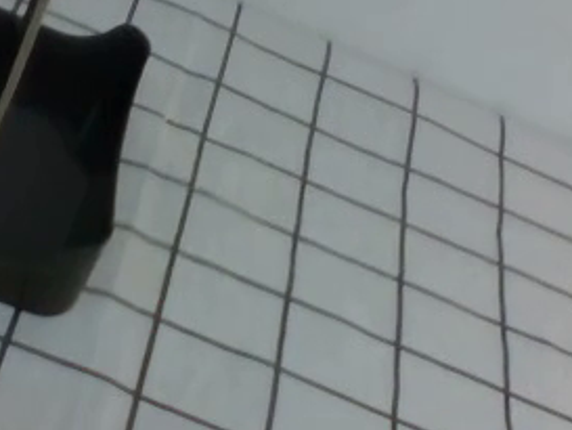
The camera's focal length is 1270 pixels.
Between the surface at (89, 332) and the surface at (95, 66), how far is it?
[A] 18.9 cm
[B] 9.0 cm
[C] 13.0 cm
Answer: [C]
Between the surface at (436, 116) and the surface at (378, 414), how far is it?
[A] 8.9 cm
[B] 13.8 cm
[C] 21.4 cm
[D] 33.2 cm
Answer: [C]
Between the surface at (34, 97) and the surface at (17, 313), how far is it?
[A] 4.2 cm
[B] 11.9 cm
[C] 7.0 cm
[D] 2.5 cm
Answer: [B]
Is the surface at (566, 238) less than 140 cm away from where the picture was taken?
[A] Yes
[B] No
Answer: [A]
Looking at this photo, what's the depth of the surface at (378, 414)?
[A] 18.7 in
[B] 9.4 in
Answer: [A]
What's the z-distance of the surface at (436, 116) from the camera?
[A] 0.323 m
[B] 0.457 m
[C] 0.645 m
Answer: [C]
